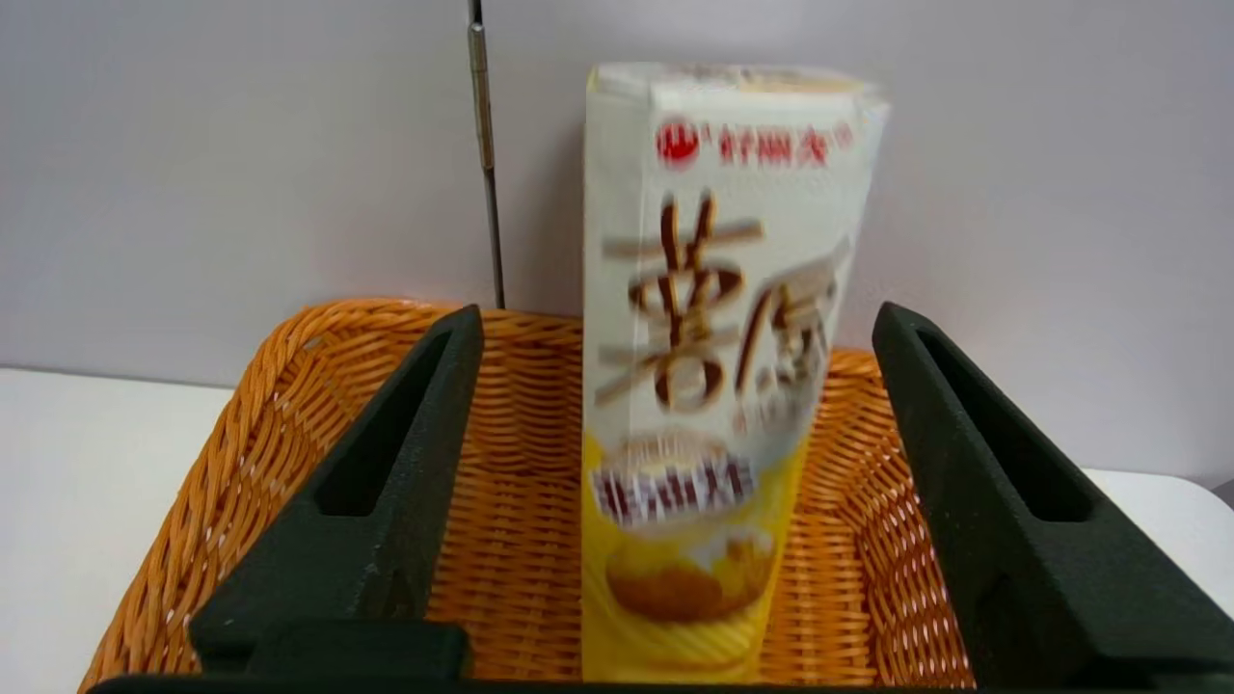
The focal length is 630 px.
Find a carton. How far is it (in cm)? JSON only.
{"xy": [730, 147], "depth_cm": 11.3}
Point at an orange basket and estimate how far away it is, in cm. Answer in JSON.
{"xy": [863, 632], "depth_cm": 27.3}
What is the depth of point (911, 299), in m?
0.261
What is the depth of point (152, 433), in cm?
30.8
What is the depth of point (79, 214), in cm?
24.6
